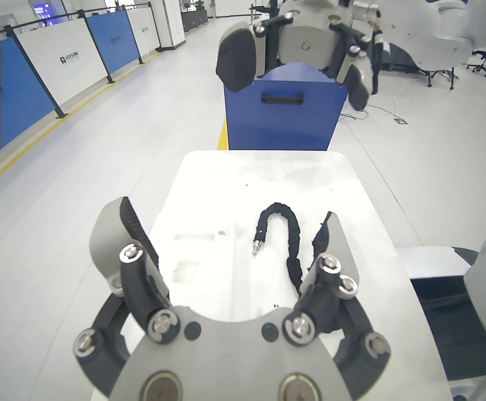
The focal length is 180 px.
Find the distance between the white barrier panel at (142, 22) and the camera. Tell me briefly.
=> It's 400 cm away.
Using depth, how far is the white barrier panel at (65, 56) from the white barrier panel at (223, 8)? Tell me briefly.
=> Around 503 cm.
